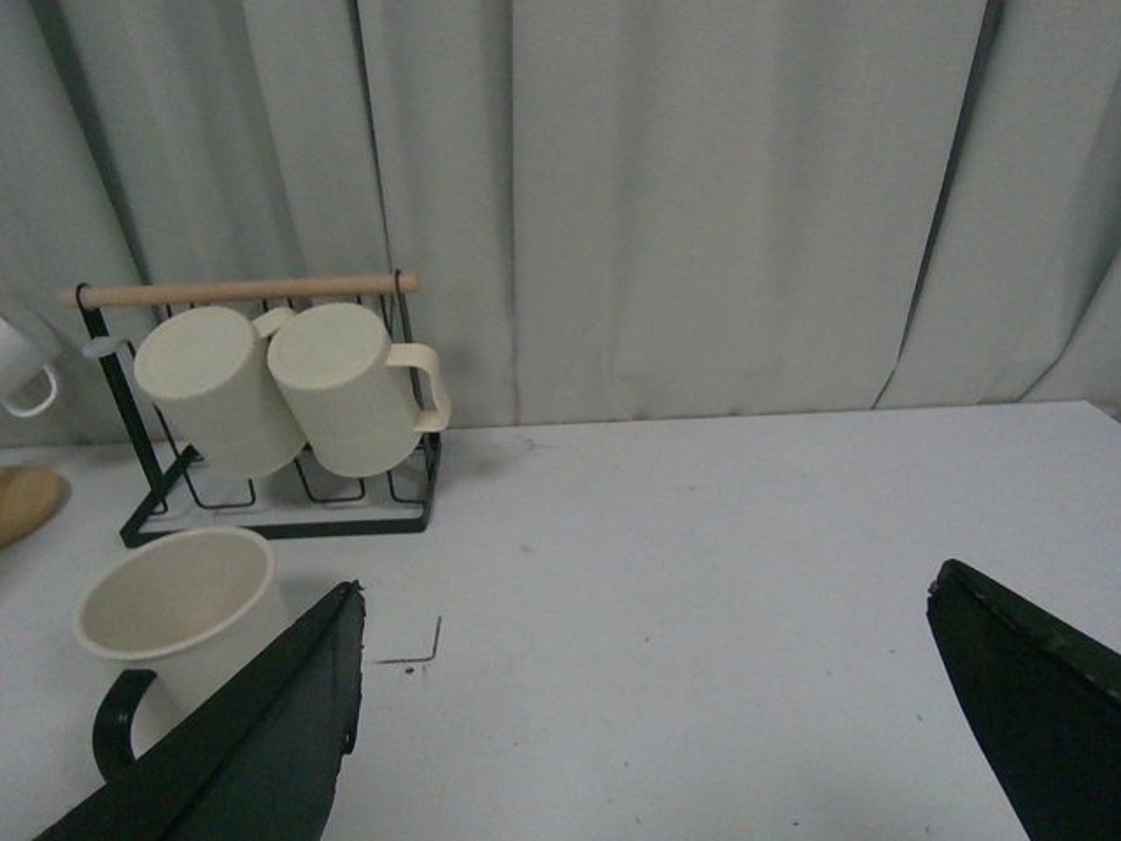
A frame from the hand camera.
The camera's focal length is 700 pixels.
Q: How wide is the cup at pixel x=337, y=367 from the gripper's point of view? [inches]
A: 3.6 inches
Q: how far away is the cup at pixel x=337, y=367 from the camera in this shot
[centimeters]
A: 42.1 centimeters
